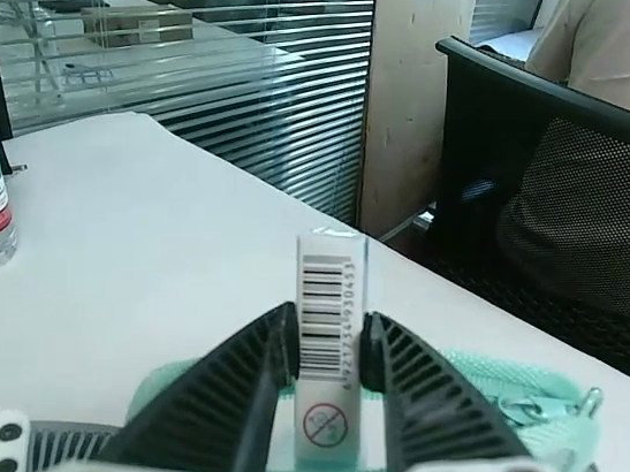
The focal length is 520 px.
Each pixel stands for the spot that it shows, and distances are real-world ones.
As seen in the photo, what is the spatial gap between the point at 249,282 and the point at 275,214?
0.115m

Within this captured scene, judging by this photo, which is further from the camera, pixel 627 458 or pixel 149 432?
pixel 627 458

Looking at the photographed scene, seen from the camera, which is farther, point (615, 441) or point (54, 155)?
point (54, 155)

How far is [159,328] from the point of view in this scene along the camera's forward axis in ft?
1.370

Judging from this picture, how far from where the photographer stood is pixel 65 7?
0.695 meters

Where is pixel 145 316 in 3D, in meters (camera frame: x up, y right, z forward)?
(-0.064, -0.136, 0.426)

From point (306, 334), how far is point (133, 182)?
19.26 inches

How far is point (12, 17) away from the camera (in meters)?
0.650

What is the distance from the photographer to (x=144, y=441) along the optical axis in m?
0.086

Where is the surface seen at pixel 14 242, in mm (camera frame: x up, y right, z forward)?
(-6, -258, 463)

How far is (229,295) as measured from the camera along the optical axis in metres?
0.456

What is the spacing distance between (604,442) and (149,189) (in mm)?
486

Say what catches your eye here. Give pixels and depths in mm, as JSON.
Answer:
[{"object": "small white barcoded box", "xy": [333, 278], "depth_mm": 138}]

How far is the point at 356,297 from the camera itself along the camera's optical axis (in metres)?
0.137

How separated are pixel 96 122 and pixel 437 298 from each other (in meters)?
0.481

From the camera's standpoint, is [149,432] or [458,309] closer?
[149,432]

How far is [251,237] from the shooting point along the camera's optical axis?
0.528 meters

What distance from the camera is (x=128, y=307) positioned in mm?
431
